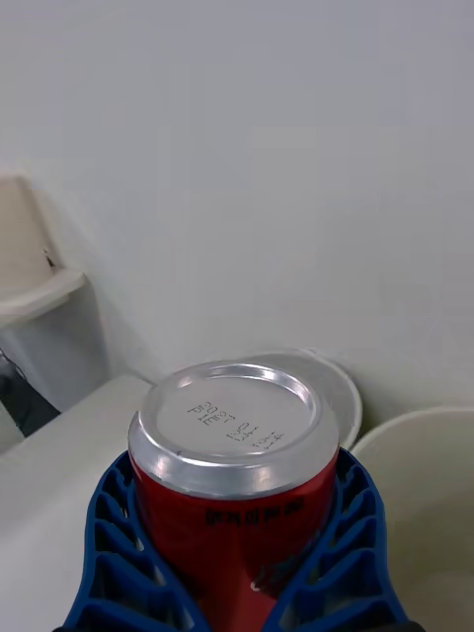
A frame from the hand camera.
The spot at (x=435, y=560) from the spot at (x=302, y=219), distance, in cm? 38.0 cm
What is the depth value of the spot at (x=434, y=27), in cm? 23.7 cm
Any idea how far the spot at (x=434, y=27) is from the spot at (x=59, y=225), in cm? 77.6 cm
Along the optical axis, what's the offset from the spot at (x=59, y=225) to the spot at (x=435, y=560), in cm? -43.1 cm
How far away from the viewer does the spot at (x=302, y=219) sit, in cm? 37.8 cm
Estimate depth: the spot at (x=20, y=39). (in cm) 59.3 cm
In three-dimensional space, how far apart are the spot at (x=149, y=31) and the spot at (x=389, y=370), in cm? 43.0 cm
